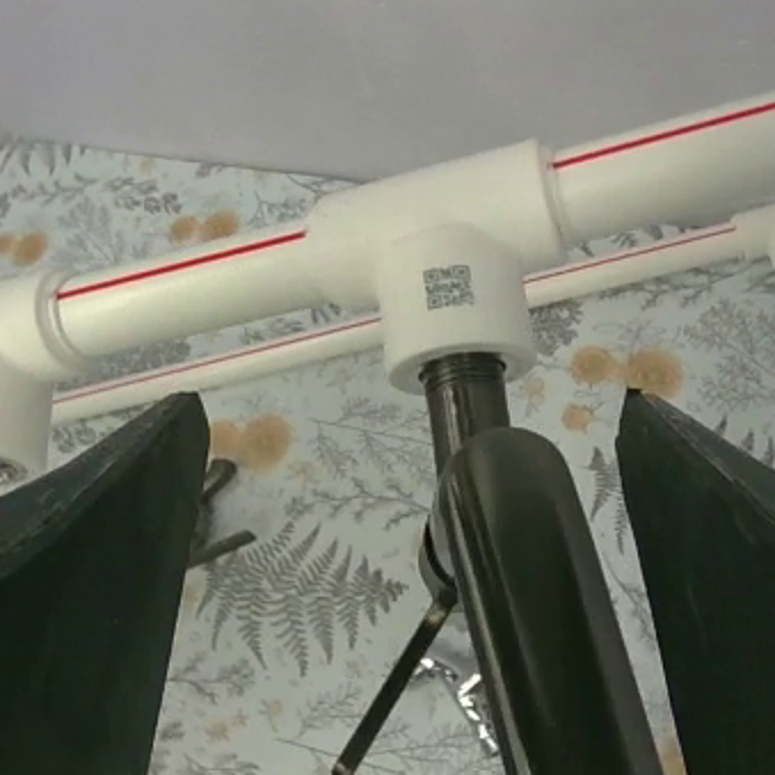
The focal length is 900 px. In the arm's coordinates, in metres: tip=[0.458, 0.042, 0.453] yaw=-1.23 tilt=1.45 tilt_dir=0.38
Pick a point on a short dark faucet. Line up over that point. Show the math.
Short dark faucet: pixel (506, 536)
Where the gripper would land: (464, 490)
Gap right in the picture ≈ 0.008 m
Gap up in the picture ≈ -0.010 m
Picture right, in the arm's axes = (cos(yaw), sin(yaw)) = (cos(-1.23), sin(-1.23)) = (0.334, -0.942)
Picture up, in the arm's axes = (-sin(yaw), cos(yaw)) = (0.942, 0.334)
Move = gap right × picture right + gap up × picture up = 0.008 × (0.334, -0.942) + (-0.010) × (0.942, 0.334) = (-0.007, -0.011) m
Goal = tip + move = (0.458, 0.042) + (-0.007, -0.011) = (0.451, 0.031) m
Length of the move = √((-0.007)² + (-0.011)²) = 0.013 m
Already lined up (within 0.02 m)? 0.013 < 0.02, so yes
